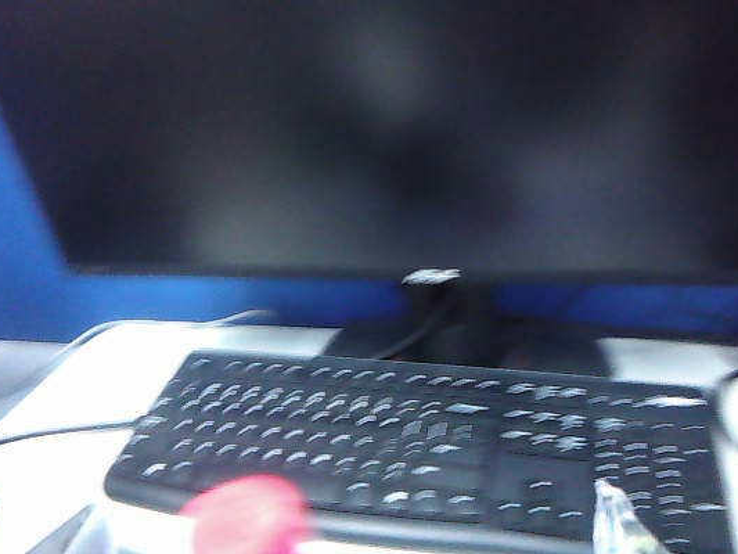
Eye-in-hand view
Where does the keyboard at x=428, y=446 sit laterally compared with the fingertips?
0.7 inches right
How far are the tips of the gripper jaws from the cap at x=247, y=528?
3.6 inches
Could you tell me how far to the left or right the dark monitor at x=417, y=100 is from the fingers?
0.3 inches right
How far does the hand need to go straight ahead to be even with the dark monitor at x=417, y=100?
12.7 inches
Along the direction of approach, how far does the keyboard at x=428, y=446 lie ahead of the tips?
10.2 inches
